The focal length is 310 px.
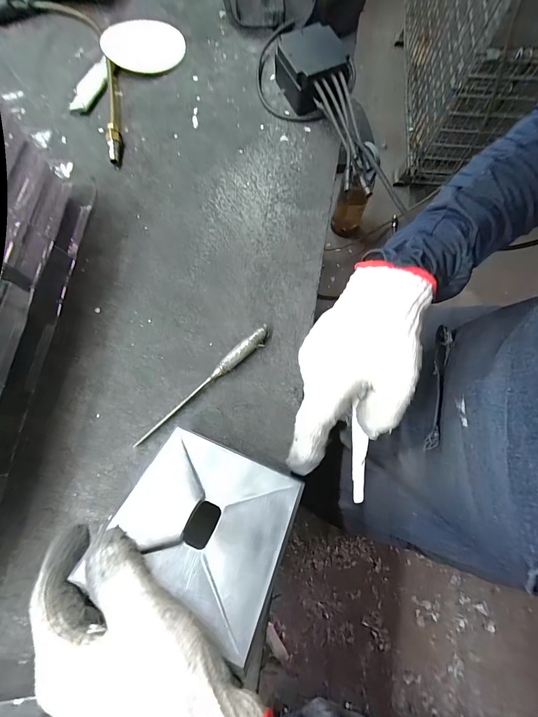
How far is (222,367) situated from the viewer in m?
0.326

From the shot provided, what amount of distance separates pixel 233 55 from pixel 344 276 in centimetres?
88.0

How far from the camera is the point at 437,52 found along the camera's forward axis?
4.521 feet

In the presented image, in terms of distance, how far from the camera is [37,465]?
0.315 m

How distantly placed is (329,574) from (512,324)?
0.980m

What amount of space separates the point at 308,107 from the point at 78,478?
53.0 centimetres

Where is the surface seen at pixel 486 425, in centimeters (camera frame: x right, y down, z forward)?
(18.7, 5.8, 26.8)

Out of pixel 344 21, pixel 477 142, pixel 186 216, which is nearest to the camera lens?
pixel 186 216

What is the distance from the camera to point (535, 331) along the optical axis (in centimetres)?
22.8

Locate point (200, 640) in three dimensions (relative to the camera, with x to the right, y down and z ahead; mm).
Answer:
(-40, 163, 181)

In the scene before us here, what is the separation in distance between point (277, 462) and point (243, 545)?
0.290 ft

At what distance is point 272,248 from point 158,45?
384mm

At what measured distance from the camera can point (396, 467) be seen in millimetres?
383

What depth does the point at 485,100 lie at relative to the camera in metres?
1.029

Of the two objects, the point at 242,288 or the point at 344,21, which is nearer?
the point at 242,288

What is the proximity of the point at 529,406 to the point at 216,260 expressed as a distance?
1.073 ft

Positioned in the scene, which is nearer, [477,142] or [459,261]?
[459,261]

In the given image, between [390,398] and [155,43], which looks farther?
[155,43]

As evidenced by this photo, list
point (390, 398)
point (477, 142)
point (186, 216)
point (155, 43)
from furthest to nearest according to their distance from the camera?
point (477, 142), point (155, 43), point (186, 216), point (390, 398)

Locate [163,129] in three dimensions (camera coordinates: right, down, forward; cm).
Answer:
(-14.4, -31.4, 42.5)

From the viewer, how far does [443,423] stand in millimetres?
323

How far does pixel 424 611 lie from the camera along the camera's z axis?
3.096 ft

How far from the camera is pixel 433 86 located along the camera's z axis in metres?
1.331
